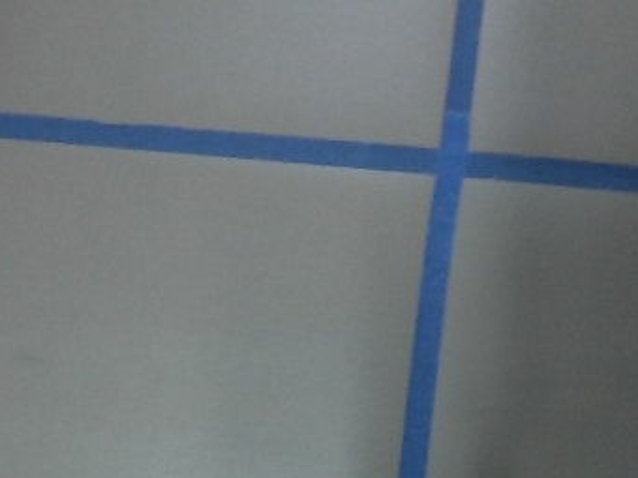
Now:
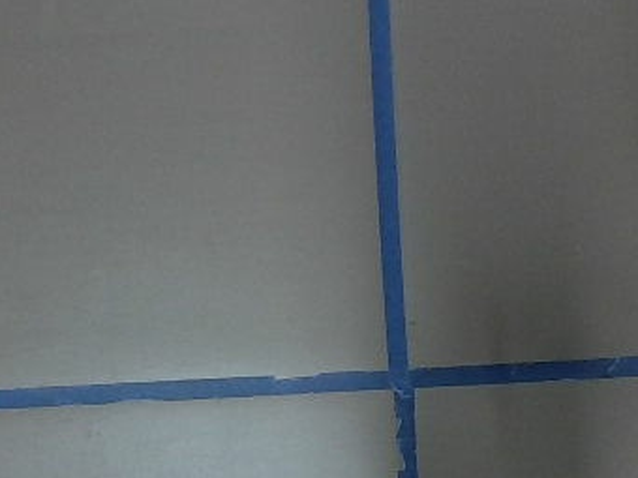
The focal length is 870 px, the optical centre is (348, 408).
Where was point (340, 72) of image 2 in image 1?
out of view
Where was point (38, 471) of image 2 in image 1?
out of view
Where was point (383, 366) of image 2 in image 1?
out of view
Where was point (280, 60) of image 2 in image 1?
out of view
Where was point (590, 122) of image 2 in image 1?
out of view
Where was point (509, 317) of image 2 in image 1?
out of view
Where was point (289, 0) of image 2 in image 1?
out of view
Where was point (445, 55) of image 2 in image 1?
out of view
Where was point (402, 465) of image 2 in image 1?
out of view
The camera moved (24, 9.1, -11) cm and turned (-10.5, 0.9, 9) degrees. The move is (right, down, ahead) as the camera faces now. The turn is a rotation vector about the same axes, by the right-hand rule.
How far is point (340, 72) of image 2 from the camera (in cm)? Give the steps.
In image 1: out of view, so can't triangulate
Depth ≈ 41.6 cm
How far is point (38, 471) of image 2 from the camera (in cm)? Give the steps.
In image 1: out of view, so can't triangulate
Depth ≈ 44.7 cm
